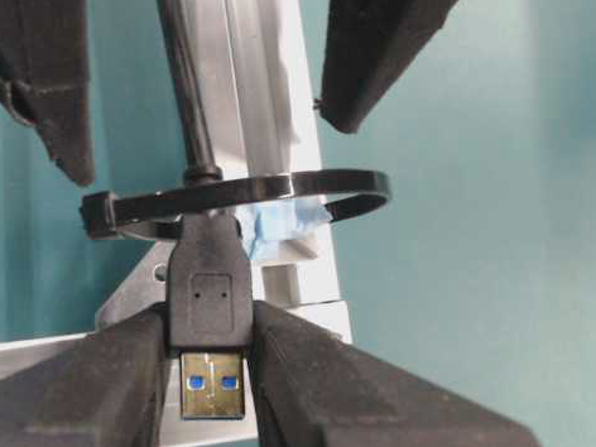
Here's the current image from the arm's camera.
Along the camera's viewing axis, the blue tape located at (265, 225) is one hundred eighty-seven millimetres out.
